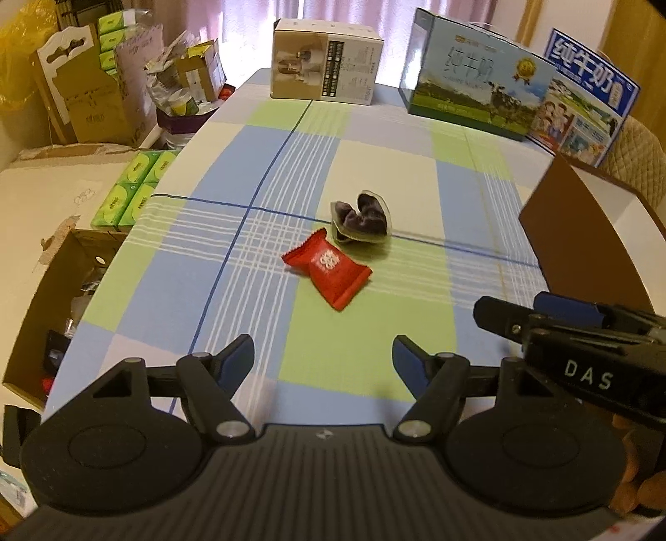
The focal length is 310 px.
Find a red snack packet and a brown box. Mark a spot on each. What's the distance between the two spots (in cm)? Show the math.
Red snack packet: at (338, 276), depth ~ 26.1 cm
Brown box: at (583, 258), depth ~ 24.4 cm
Offset in the image plane ~ 26.3 cm
Depth offset = 26.1 - 24.4 = 1.7 cm
Distance = sqrt(offset in the image plane**2 + depth offset**2) = sqrt(26.3**2 + 1.7**2) = 26.4 cm
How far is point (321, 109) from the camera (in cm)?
47.2
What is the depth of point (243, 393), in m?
0.208
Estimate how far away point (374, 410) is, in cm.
21.1
